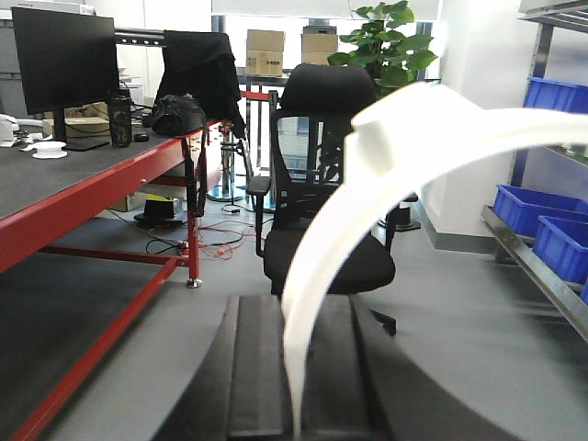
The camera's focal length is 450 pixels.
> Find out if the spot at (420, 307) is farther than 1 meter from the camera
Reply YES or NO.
YES
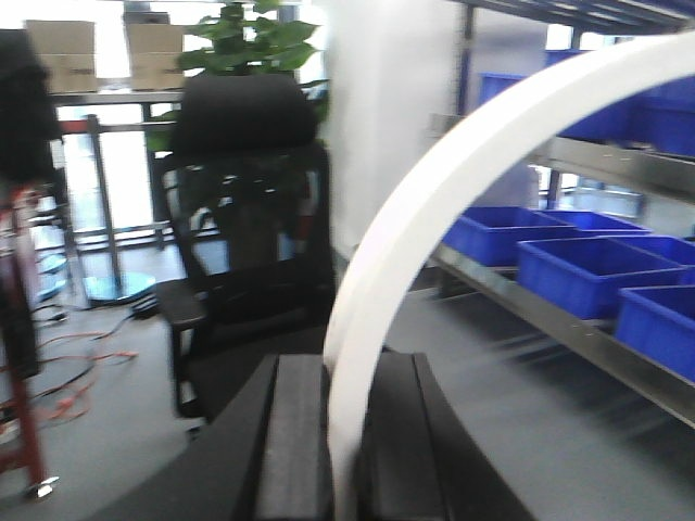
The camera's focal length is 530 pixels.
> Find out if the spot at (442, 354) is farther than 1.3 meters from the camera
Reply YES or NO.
YES
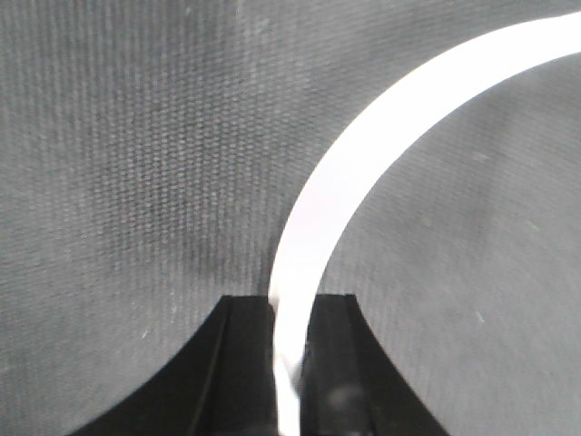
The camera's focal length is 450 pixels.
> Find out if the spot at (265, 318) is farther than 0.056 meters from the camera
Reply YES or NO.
YES
